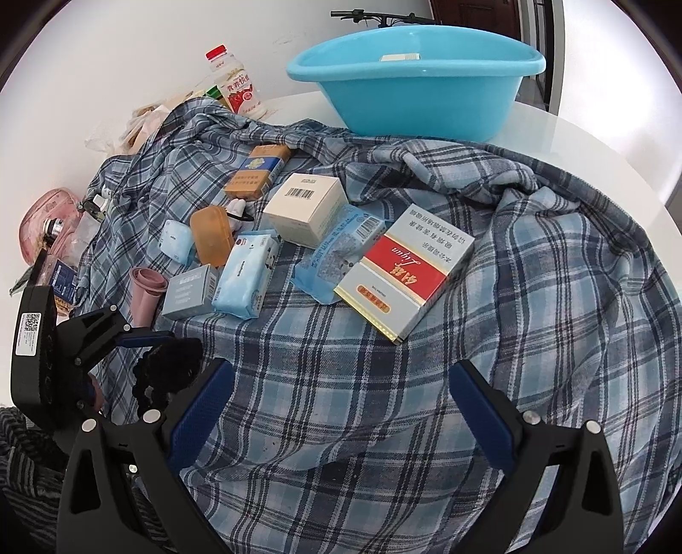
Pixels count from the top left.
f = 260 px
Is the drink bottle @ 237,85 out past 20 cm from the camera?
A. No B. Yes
B. Yes
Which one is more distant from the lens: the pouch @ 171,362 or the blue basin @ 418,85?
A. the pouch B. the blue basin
A. the pouch
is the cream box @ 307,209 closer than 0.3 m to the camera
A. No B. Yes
B. Yes
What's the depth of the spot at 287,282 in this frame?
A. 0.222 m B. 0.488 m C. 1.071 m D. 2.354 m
A. 0.222 m
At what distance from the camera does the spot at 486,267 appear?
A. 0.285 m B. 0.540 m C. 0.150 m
C. 0.150 m
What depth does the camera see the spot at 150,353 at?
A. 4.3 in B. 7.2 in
B. 7.2 in
